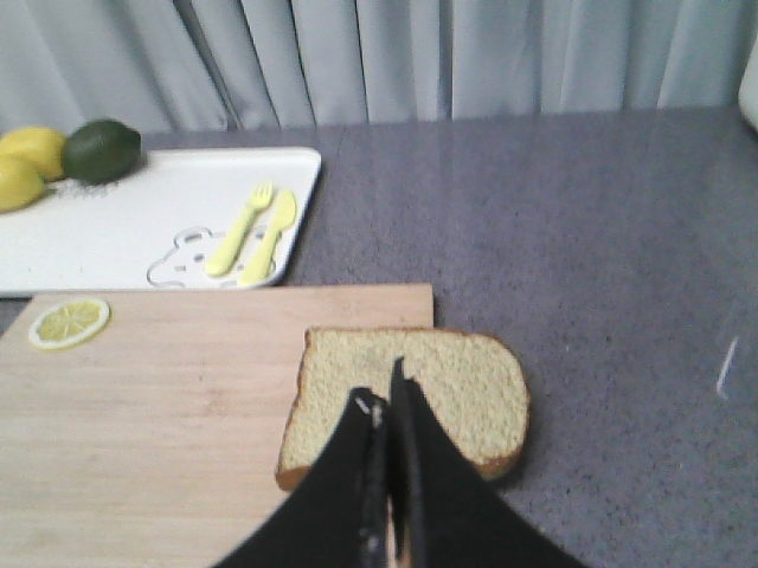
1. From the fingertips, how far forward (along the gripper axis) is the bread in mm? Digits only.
214
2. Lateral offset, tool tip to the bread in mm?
53 to the right
